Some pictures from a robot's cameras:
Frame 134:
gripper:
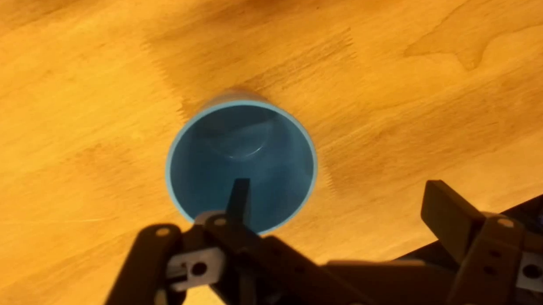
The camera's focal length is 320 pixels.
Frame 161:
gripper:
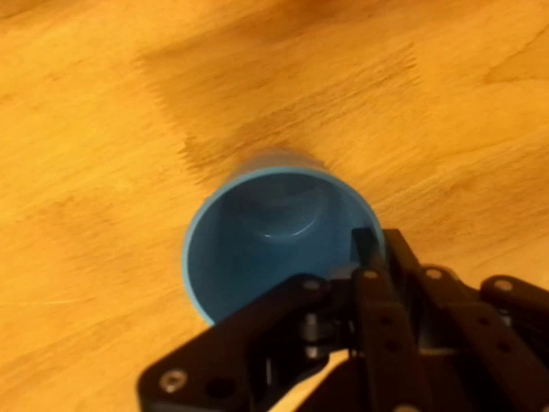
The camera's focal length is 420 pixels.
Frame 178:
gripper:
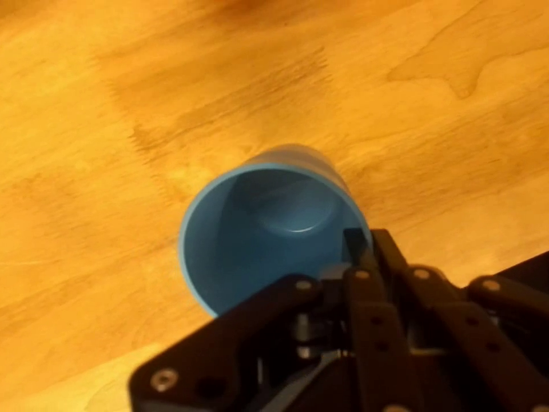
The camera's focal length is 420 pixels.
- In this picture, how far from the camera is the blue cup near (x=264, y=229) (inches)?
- 9.6 inches
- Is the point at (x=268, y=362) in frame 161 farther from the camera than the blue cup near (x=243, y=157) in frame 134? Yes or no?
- no
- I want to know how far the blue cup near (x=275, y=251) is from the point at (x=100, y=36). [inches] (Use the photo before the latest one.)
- 5.3 inches
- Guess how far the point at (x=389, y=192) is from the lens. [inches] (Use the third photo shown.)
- 12.0 inches
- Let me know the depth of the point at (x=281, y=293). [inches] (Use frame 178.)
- 4.6 inches
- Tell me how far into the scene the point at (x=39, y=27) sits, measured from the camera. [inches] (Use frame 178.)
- 9.5 inches
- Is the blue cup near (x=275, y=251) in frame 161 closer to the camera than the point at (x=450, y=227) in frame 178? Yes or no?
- yes
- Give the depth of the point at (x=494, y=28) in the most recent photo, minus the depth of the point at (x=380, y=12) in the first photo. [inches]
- 1.8 inches
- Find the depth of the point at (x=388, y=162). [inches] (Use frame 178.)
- 11.7 inches
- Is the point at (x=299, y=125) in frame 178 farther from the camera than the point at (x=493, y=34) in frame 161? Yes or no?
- yes
